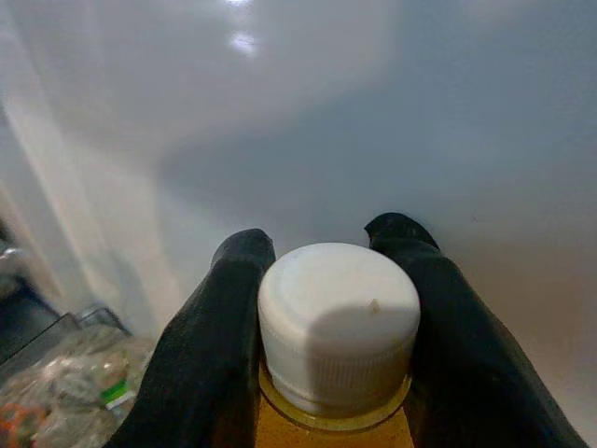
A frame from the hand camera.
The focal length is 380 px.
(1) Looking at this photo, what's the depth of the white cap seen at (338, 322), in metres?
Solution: 0.059 m
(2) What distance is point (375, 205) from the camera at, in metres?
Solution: 0.091 m
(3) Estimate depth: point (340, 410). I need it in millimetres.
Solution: 63 mm
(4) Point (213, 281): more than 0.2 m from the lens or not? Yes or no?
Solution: No
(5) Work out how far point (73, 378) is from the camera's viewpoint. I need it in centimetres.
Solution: 31.4 cm
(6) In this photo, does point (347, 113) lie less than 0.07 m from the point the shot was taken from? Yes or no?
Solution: No
